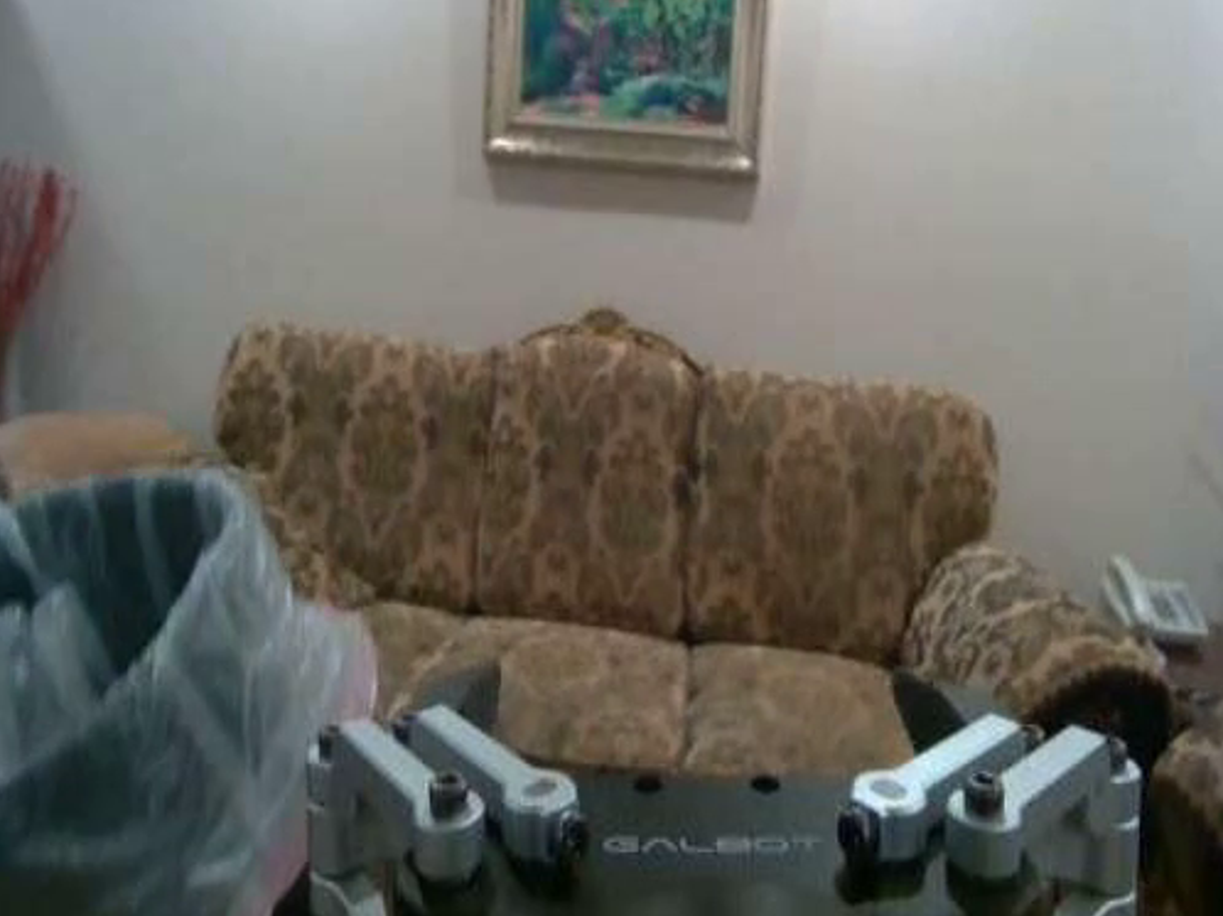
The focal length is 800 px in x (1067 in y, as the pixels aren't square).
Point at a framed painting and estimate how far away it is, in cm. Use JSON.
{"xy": [629, 8], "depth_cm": 230.2}
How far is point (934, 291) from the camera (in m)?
2.29
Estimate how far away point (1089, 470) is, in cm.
227.8
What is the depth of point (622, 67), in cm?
232.2
